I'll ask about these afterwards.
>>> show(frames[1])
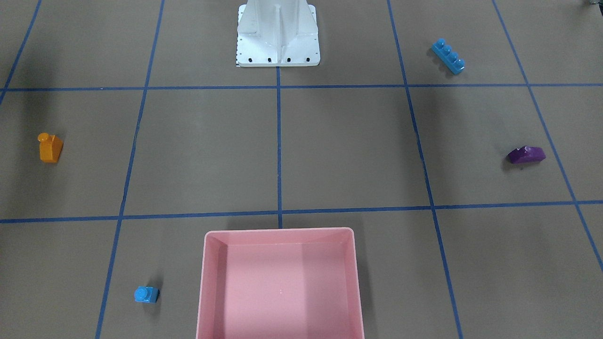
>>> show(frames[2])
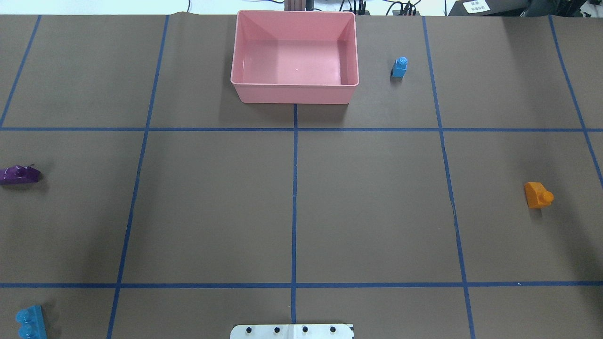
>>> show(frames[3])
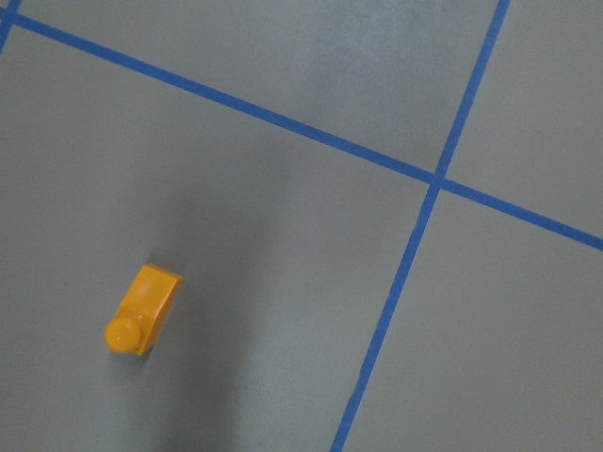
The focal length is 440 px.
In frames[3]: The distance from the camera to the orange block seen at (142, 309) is 35.5 cm.
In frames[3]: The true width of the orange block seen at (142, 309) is 3.7 cm.
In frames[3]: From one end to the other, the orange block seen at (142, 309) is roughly 7.1 cm.
